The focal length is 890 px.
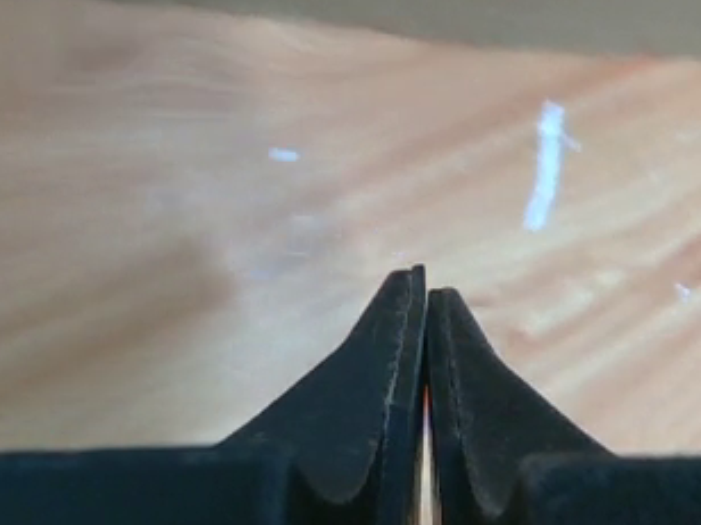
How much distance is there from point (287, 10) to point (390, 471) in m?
0.137

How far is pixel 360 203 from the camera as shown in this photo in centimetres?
20.4

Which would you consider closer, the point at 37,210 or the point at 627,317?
the point at 37,210

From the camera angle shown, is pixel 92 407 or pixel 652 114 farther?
pixel 652 114

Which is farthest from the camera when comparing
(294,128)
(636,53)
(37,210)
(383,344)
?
(636,53)

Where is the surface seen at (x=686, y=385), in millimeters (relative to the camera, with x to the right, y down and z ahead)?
(98, 36, 256)

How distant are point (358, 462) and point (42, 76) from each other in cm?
12.3

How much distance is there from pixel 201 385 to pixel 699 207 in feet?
0.507

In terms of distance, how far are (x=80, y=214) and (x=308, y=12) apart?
64 mm

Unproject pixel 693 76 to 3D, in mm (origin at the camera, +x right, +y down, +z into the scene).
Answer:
(101, -55, 251)

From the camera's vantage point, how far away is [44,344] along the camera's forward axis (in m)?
0.176

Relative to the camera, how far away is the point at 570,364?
0.235m

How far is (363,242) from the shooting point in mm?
205

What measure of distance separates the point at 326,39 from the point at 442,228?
0.173ft

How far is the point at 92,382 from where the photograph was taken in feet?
0.591

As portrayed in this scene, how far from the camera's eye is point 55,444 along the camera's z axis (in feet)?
0.583

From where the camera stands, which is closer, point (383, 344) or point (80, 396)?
point (383, 344)

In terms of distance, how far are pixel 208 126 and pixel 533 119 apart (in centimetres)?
8.6

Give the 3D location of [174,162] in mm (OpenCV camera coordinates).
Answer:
(-36, -21, 184)

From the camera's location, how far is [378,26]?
202mm

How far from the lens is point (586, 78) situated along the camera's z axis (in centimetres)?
23.3

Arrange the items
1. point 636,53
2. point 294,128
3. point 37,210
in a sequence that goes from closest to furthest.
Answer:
point 37,210
point 294,128
point 636,53

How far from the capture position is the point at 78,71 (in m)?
0.175
